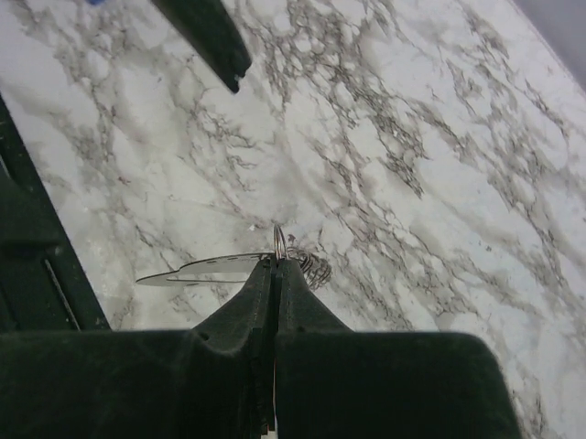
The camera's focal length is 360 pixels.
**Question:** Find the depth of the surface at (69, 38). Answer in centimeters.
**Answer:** 43.9

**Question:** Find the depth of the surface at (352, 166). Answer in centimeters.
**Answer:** 44.3

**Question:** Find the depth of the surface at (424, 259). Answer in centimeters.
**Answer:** 42.4

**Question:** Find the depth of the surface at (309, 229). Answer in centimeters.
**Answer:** 41.5

